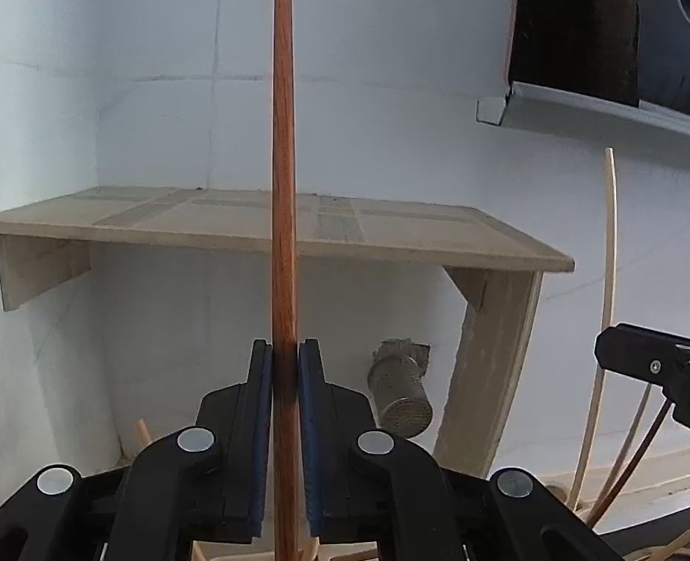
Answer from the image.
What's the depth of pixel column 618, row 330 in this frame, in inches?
Close to 6.6 inches.
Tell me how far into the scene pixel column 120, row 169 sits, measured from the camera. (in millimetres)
Roughly 293 millimetres from the viewpoint.
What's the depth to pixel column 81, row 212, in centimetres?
It's 20.4 centimetres away.
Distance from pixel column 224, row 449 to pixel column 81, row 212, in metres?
That's roughly 0.182 metres.
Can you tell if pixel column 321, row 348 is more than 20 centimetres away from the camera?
yes
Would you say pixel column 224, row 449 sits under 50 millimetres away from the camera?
no
